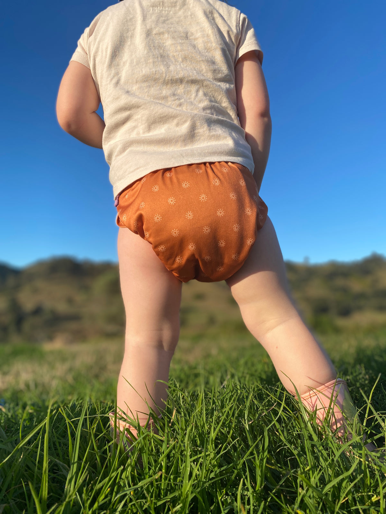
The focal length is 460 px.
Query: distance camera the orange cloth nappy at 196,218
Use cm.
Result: 71.2 cm
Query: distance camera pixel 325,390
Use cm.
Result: 71.0 cm
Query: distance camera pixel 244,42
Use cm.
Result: 86.5 cm
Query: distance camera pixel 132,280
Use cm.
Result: 77.4 cm
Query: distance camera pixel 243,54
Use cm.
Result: 86.5 cm
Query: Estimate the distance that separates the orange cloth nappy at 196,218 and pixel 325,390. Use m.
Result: 0.335 m
